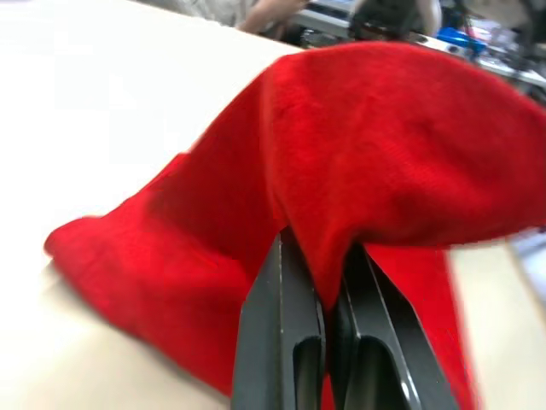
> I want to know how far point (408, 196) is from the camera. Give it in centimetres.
Approx. 6.3 centimetres.
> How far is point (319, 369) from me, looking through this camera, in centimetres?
Approx. 6.1 centimetres.
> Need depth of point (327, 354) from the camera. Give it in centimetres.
Approx. 6.8 centimetres.
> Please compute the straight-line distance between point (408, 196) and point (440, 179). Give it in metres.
Approx. 0.007 metres.
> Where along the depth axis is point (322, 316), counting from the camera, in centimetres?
Approx. 6.1 centimetres.
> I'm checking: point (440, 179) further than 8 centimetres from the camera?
No.
